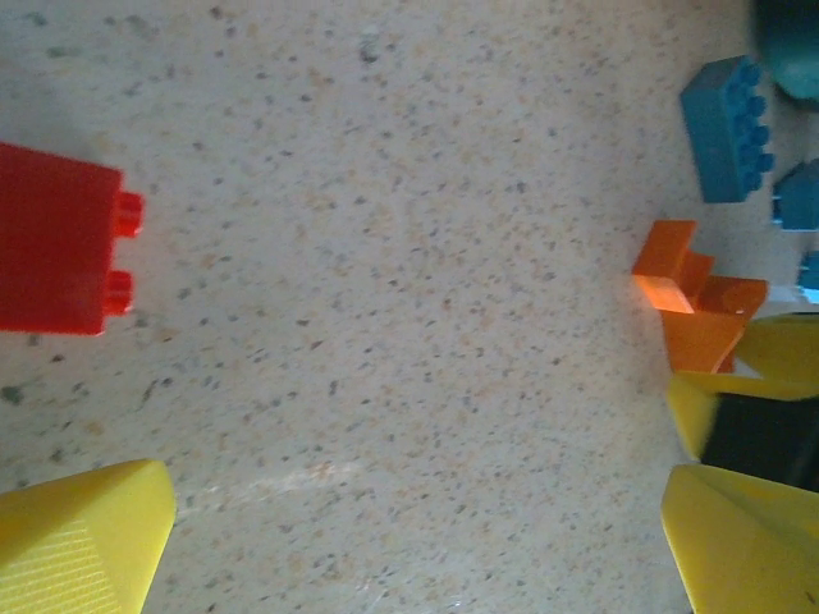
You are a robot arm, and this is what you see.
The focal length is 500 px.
In the picture, if the red lego at (67, 207) slid a little to the right, would the sideways gap between the red lego at (67, 207) and the larger blue brick at (723, 109) widen?
[A] yes
[B] no
B
With scissors working up from the picture's bottom, which of the larger blue brick at (723, 109) or the red lego at (67, 207) do they reach first?
[A] the larger blue brick
[B] the red lego
B
In a mirror-image copy of the picture, is the red lego at (67, 207) farther left than the larger blue brick at (723, 109)?
[A] no
[B] yes
A
Comparing closeness to the camera, which of these claims is a mistake: the larger blue brick at (723, 109) is nearer or the red lego at (67, 207) is nearer?
[A] the red lego is nearer
[B] the larger blue brick is nearer
B
